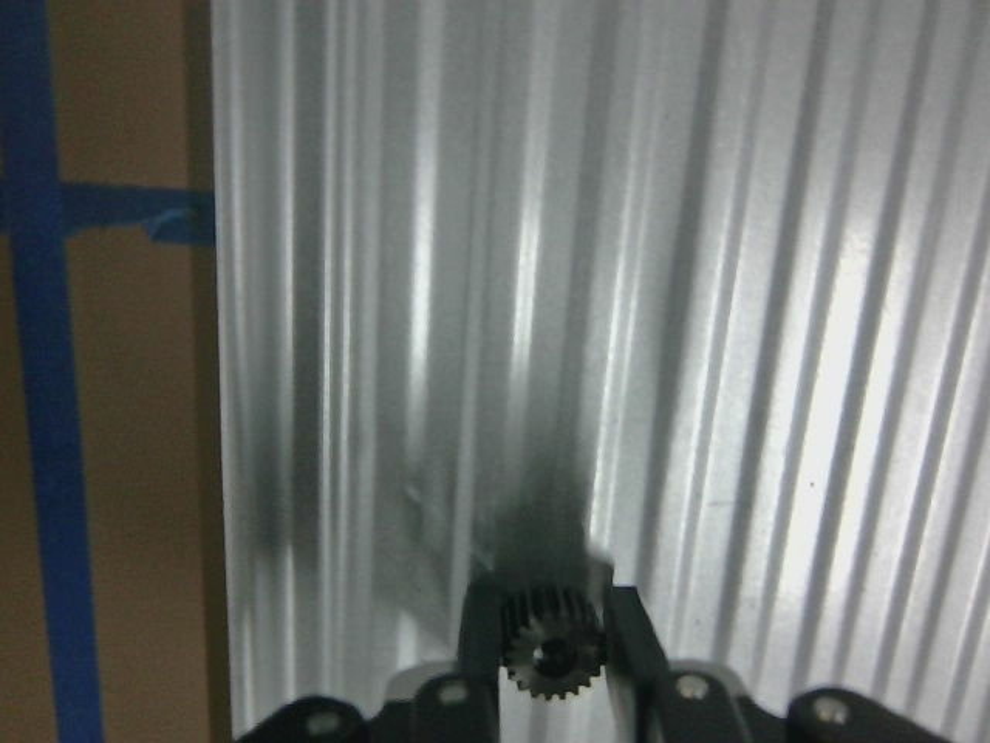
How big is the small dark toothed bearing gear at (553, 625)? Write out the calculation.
Actual span ≈ 2.1 cm
Edges: (553, 587), (553, 695)
Span in the image = 695 - 587 = 108 px
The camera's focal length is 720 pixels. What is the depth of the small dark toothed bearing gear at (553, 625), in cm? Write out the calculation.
Distance from the camera = focal length * actual span / span in the image = 720 * 2.1 / 108 = 14.0 cm
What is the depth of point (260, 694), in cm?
15.6
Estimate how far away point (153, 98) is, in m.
0.128
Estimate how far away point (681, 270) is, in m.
0.143
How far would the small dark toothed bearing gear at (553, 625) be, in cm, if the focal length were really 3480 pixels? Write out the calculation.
Distance from the camera = focal length * actual span / span in the image = 3480 * 2.1 / 108 = 67.7 cm
